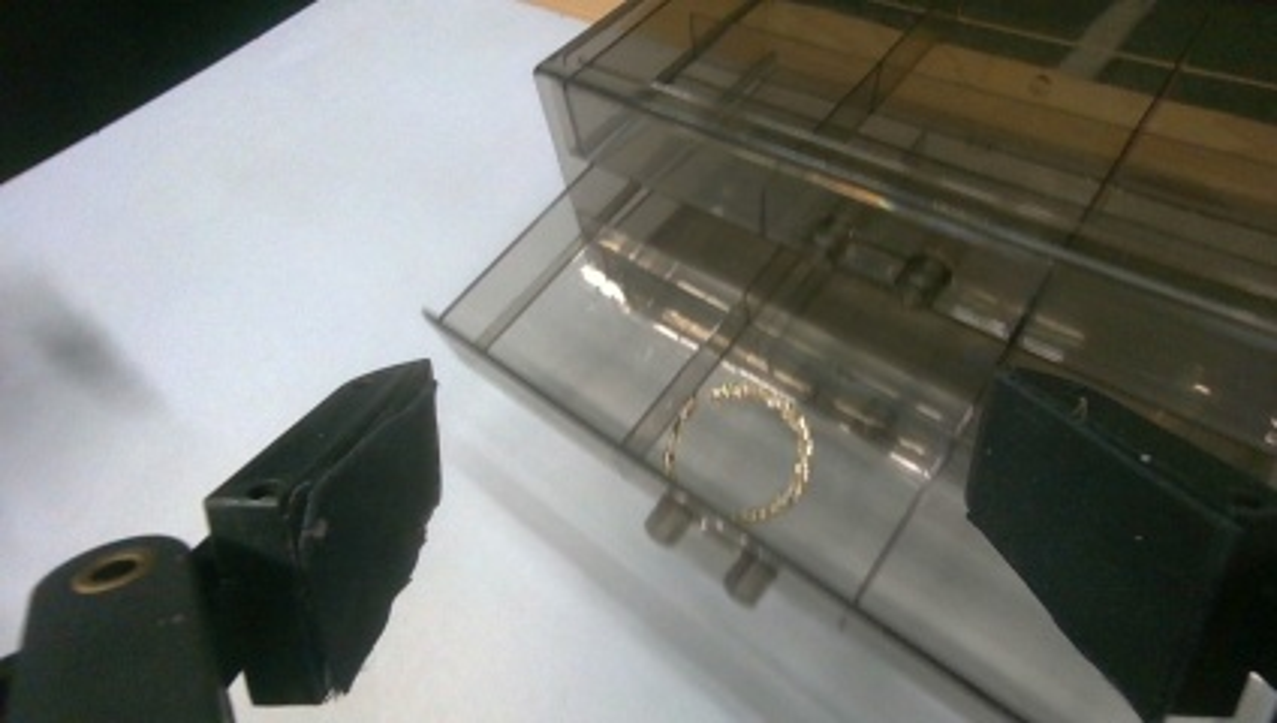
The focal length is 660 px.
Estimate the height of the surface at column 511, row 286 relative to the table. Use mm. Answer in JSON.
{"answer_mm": 52}
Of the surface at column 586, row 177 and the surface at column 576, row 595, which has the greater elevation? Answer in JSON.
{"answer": "surface at column 586, row 177"}
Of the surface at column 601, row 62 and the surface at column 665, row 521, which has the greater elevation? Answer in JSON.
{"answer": "surface at column 601, row 62"}
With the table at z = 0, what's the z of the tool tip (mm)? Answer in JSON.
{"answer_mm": 116}
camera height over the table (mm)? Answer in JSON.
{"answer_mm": 212}
